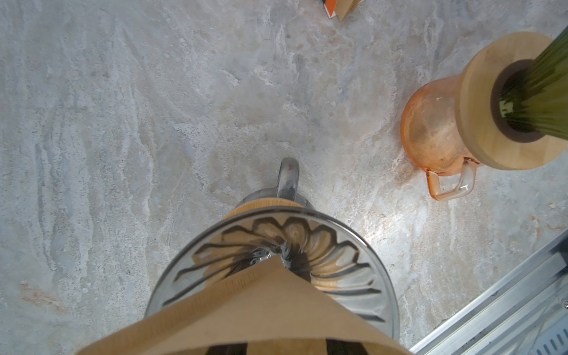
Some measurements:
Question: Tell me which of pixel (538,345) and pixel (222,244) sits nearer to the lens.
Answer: pixel (222,244)

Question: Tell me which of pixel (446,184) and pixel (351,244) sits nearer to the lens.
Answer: pixel (351,244)

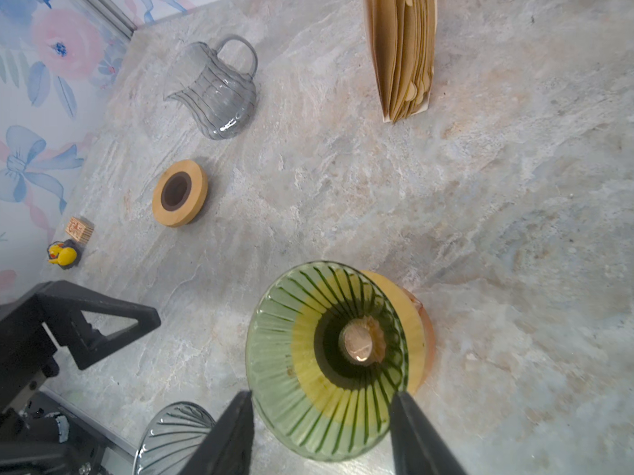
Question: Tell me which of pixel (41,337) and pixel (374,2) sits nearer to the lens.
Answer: pixel (41,337)

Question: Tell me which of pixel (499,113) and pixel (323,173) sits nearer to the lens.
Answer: pixel (499,113)

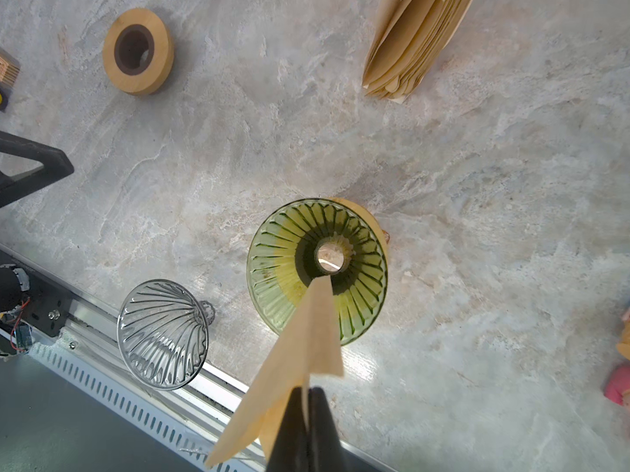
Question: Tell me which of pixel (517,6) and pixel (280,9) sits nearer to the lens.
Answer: pixel (517,6)

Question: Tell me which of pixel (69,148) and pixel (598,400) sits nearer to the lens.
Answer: pixel (598,400)

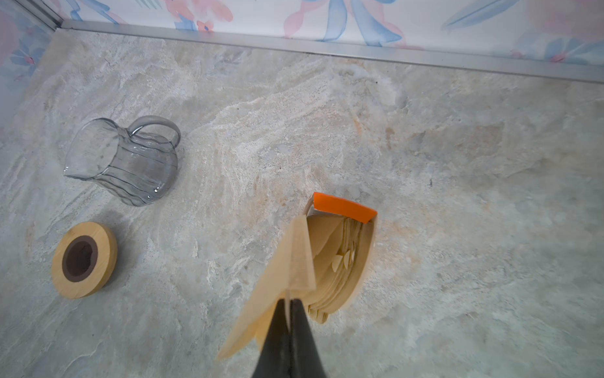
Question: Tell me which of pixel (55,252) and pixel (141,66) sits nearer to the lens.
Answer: pixel (55,252)

